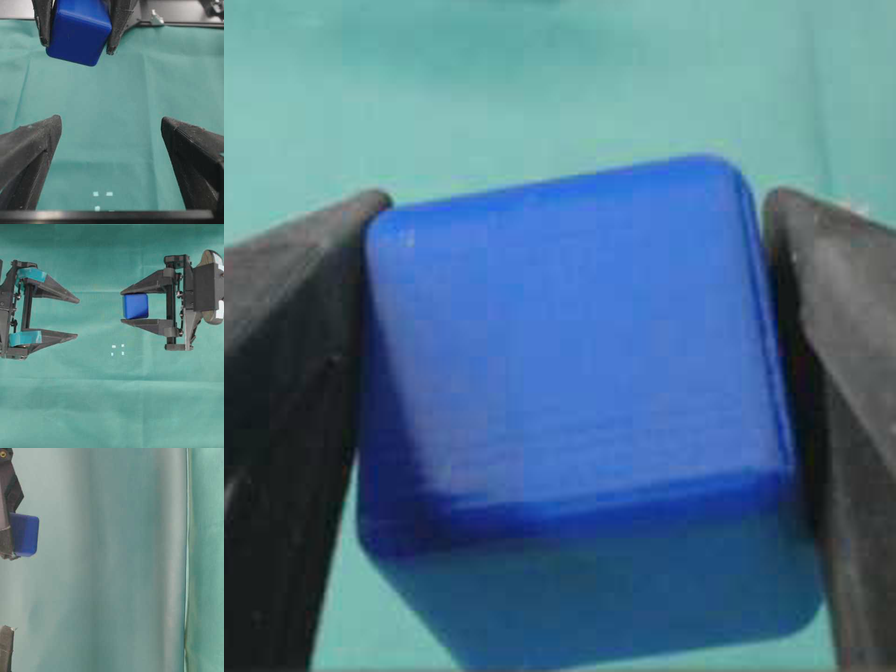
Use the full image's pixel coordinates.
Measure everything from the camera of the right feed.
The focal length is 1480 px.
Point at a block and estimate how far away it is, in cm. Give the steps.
Position in the image: (577, 389)
Edges: (358, 462), (783, 388)
Span in the image = √((783 - 358)² + (462 - 388)²) = 431 px
True span ≈ 3.6 cm
Depth = focal length · true span / span in the image = 1480 · 3.6 / 431 = 12.4 cm
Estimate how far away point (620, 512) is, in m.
0.12
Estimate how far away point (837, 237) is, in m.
0.13
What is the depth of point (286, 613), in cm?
12.1
